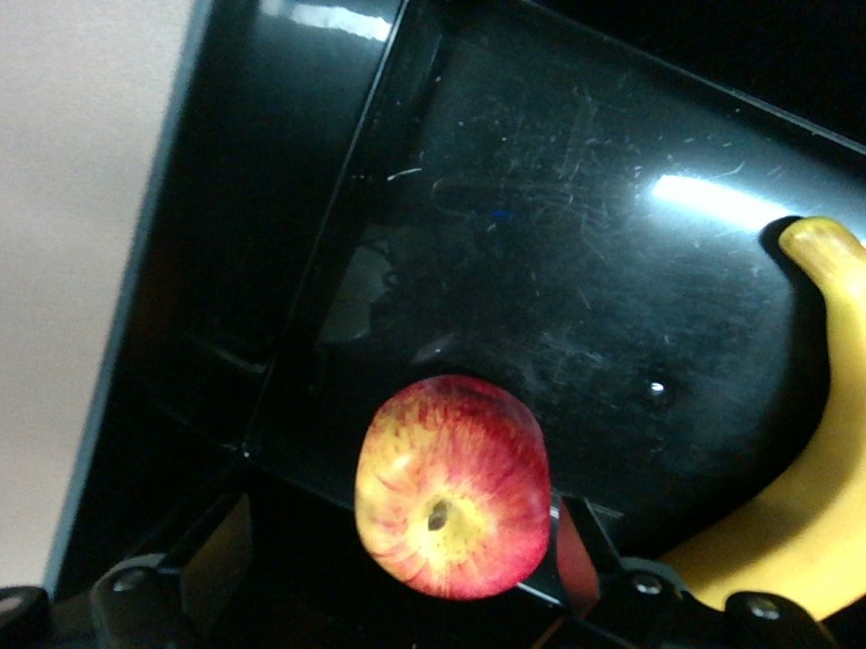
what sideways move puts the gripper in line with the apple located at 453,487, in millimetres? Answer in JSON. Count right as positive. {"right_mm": 15}
